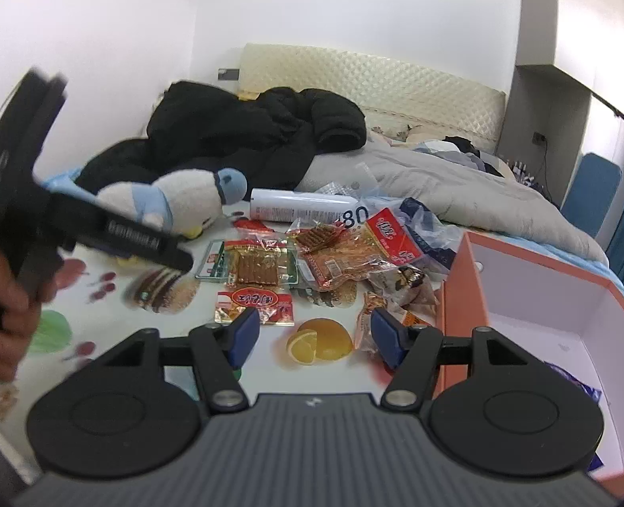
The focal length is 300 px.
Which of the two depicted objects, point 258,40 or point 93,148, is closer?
point 93,148

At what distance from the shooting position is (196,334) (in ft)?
0.283

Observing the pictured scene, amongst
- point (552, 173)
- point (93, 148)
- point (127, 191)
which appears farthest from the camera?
point (552, 173)

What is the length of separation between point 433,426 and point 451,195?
2.338 ft

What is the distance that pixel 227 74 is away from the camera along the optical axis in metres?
1.760

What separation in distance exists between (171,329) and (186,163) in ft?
1.367

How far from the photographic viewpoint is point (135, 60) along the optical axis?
1.189 meters

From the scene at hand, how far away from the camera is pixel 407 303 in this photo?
371 millimetres

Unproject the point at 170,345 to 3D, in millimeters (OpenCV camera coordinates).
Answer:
(-44, 29, 82)

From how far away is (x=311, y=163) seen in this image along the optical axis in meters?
0.668

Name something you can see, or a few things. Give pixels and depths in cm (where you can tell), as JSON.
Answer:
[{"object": "open orange box", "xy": [454, 314], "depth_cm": 29.7}, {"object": "blue packet", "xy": [581, 385]}, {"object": "orange packet", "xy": [371, 323]}]

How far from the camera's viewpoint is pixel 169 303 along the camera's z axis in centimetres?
33.4

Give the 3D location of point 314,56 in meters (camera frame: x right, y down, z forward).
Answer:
(0.016, -1.233, 1.557)

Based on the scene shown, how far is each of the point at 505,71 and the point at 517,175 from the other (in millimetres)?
745

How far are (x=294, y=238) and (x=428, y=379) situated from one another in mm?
436

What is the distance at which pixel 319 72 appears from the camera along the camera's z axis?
159.9 centimetres

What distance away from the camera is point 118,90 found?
117.4cm

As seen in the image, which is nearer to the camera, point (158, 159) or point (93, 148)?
point (158, 159)
